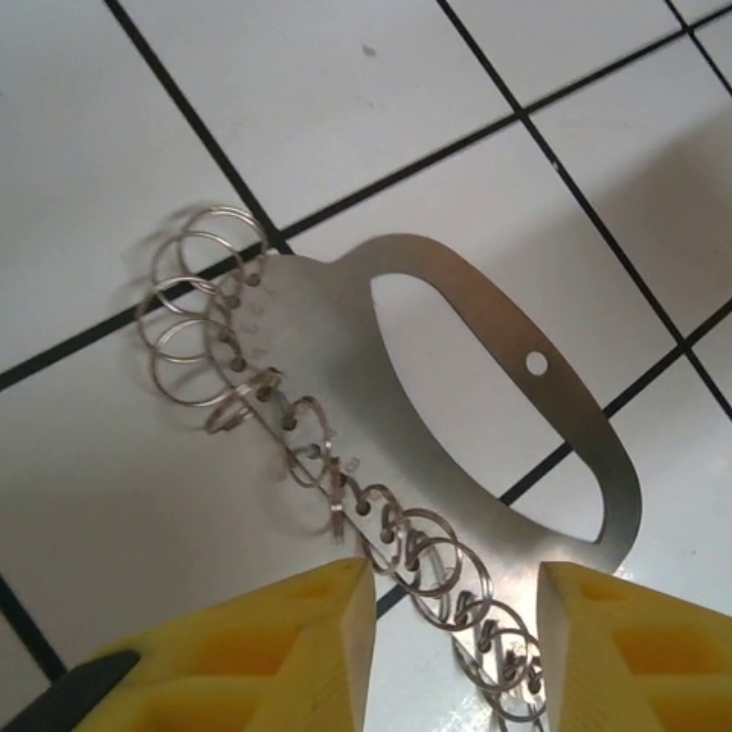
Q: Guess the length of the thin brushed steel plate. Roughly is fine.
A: About 13 centimeters
